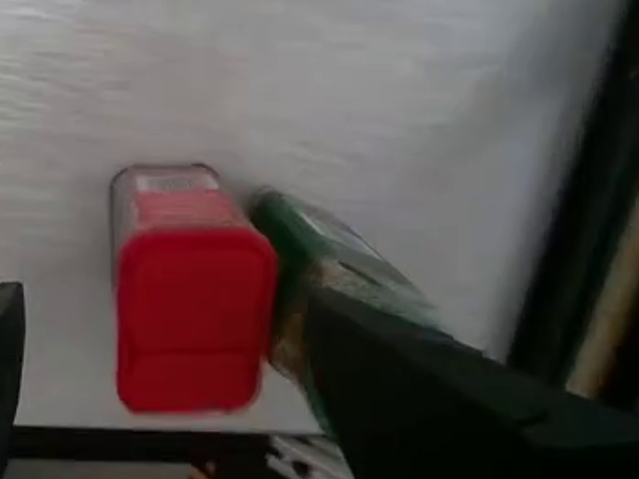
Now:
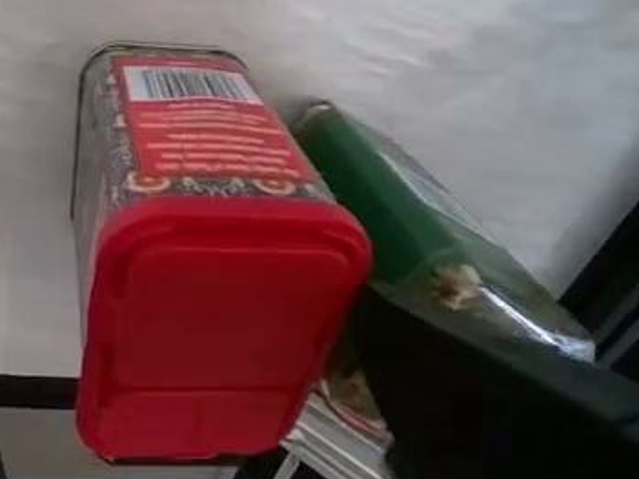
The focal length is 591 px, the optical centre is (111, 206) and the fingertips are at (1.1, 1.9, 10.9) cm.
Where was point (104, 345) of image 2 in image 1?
[127, 327]
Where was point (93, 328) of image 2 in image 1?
[120, 319]
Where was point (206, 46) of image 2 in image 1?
[190, 162]
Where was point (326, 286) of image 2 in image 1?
[252, 276]
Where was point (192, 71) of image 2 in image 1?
[179, 176]
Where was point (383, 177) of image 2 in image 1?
[299, 225]
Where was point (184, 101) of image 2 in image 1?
[171, 188]
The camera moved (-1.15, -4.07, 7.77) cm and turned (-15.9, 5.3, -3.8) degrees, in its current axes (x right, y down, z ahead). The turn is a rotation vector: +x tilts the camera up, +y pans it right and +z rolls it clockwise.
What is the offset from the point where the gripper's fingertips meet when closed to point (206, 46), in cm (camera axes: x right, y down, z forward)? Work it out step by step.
In image 1: (190, 162)
Lens distortion: small
Without the rotation = (190, 162) rotated by (15.9, -5.3, 3.8) degrees = (146, -6)
Shift in x = 146 - 206 = -60 px
Pixels from centre = 146 - 111 = 35 px
Depth = (focal length * move right - pixels from centre * move ahead) / shift = (591 * (-1.15) - 35 * 7.77) / (-60) = (-679.65 - 271.95) / (-60) = -951.6 / (-60) = 15.9 cm
Right of the camera = (x - centre x) * depth / focal length = (206 - 111) * 15.9 / 591 = 2.6 cm
Down from the camera = (y - centre y) * depth / focal length = (46 - 206) * 15.9 / 591 = -4.3 cm
Offset = (right, down, depth) - fingertips = (2.6, -4.3, 15.9) - (1.1, 1.9, 10.9) = (1.5, -6.2, 5.0) cm
Is that point where the fingertips would close? no
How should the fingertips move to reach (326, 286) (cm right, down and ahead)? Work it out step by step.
In image 1: (252, 276)
Lens distortion: small
Without the rotation = (252, 276) rotated by (15.9, -5.3, 3.8) degrees = (196, 118)
Shift in y = 118 - 286 = -168 px
Pixels from centre = 118 - 206 = -88 px
Depth = (focal length * move down - pixels from centre * move ahead) / shift = (591 * (-4.07) - (-88) * 7.77) / (-168) = (-2405.37 - (-683.76)) / (-168) = -1721.61 / (-168) = 10.2 cm
Right of the camera = (x - centre x) * depth / focal length = (326 - 111) * 10.2 / 591 = 3.7 cm
Down from the camera = (y - centre y) * depth / focal length = (286 - 206) * 10.2 / 591 = 1.4 cm
Offset = (right, down, depth) - fingertips = (3.7, 1.4, 10.2) - (1.1, 1.9, 10.9) = (2.6, -0.5, -0.7) cm
Is that point where the fingertips would close? maybe
